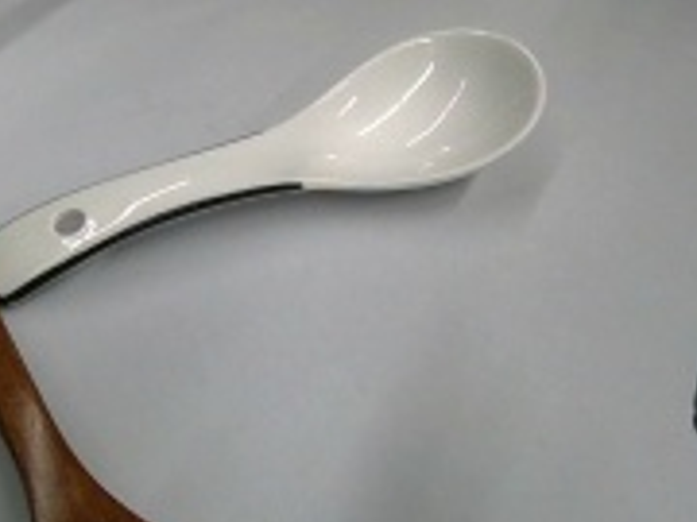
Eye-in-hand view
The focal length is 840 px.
In this photo, of point (110, 218) and point (547, 257), the one closer to the camera is point (110, 218).
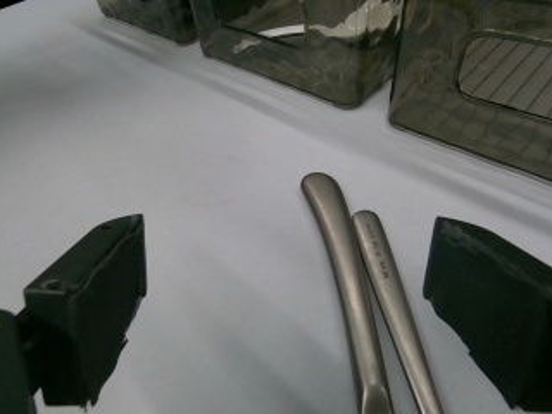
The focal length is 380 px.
In this photo, of point (328, 69) and point (137, 371), the one closer to the camera is point (137, 371).
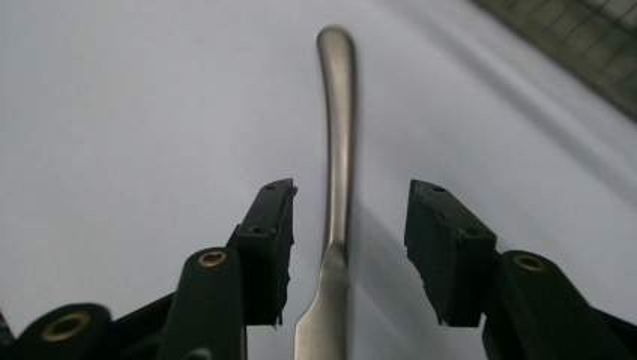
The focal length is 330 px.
In this photo, of point (126, 285) and point (263, 191), the one closer to the camera is point (263, 191).
